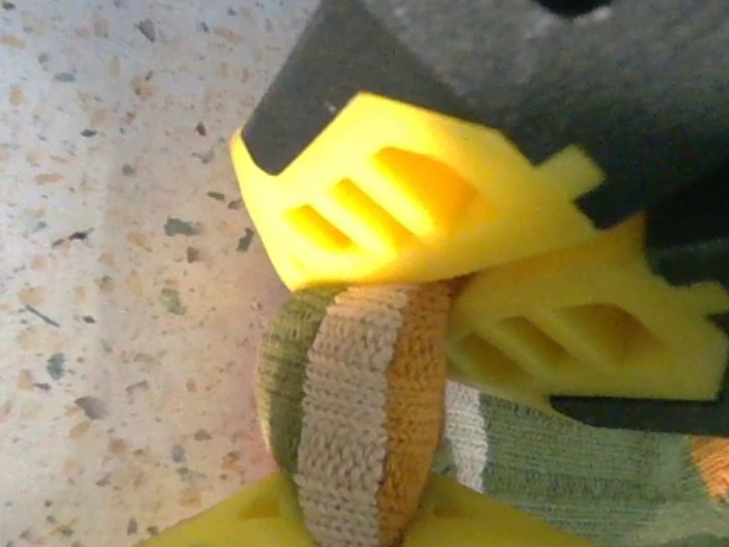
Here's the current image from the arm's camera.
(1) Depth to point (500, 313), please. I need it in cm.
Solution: 6.9 cm, roughly.
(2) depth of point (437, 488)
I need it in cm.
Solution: It's about 8.5 cm away.
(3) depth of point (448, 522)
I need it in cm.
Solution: 7.6 cm, roughly.
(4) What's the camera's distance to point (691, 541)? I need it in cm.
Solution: The camera is 13.5 cm from point (691, 541).
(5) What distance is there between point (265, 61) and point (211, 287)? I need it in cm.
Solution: It's about 4.0 cm.
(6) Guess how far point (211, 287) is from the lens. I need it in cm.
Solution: Approximately 10.3 cm.
